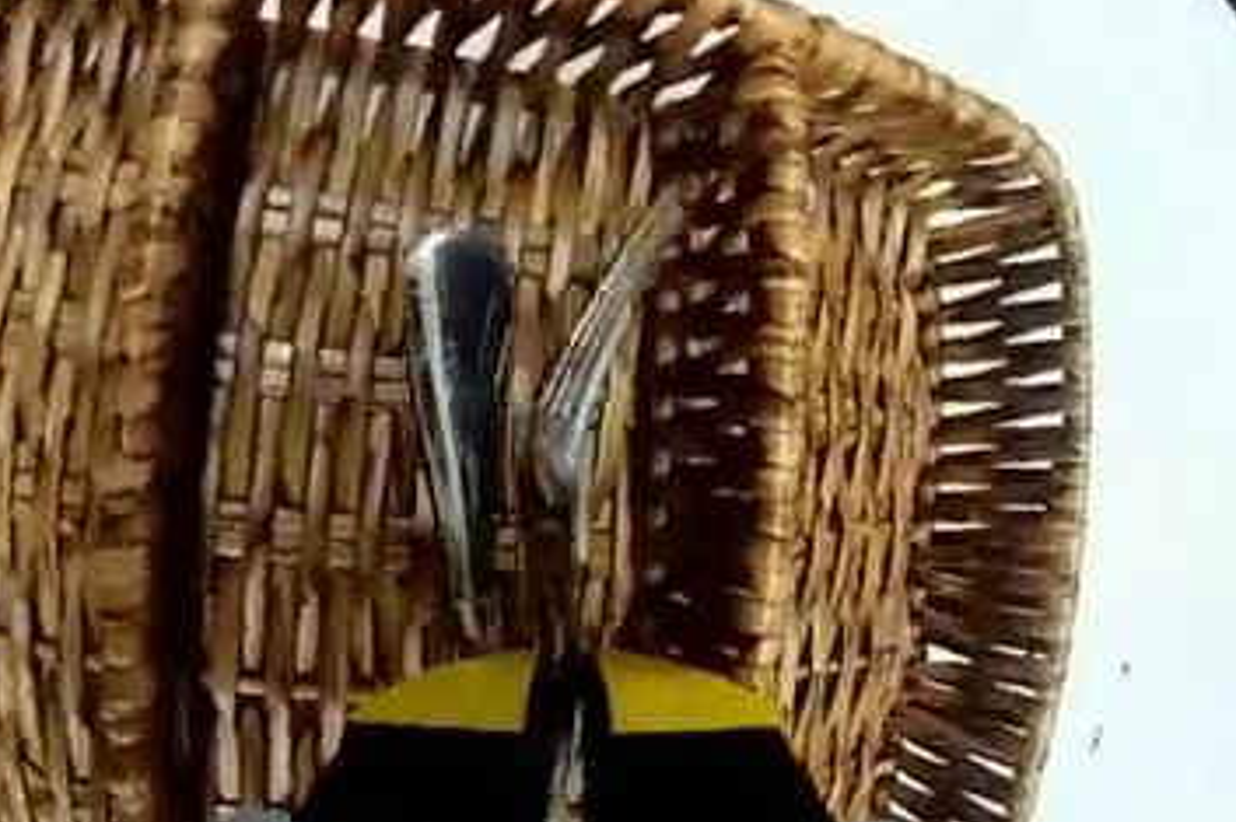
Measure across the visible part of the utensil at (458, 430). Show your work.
Real span ≈ 6.6 cm
Edges: (458, 232), (458, 624)
Span in pixels = 624 - 232 = 392 px
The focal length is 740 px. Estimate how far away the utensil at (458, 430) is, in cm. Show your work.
Depth = focal length * real span / span in pixels = 740 * 6.6 / 392 = 12.5 cm
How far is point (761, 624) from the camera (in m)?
0.10
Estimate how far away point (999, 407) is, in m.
0.15
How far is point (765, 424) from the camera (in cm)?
10.3
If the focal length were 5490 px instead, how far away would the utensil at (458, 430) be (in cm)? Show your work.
Depth = focal length * real span / span in pixels = 5490 * 6.6 / 392 = 92.4 cm
